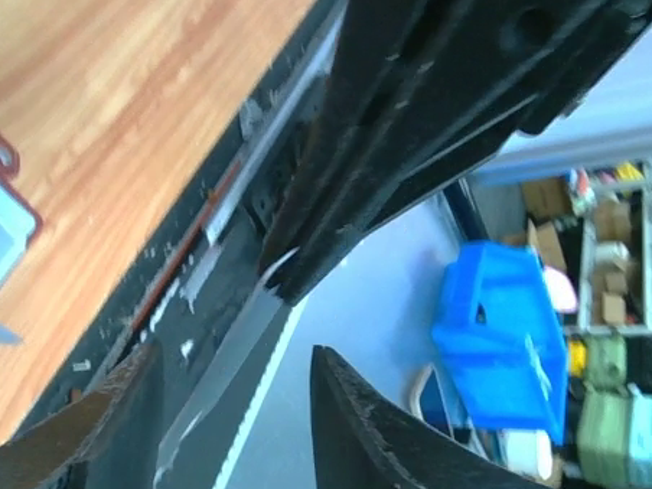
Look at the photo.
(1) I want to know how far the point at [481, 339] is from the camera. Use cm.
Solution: 77.1 centimeters.
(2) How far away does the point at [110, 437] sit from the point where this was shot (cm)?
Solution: 8.2 centimeters.
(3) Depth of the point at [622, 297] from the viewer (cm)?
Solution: 459.5 centimeters.
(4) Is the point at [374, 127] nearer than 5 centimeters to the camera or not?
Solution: No.
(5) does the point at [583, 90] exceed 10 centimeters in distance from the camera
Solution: Yes.
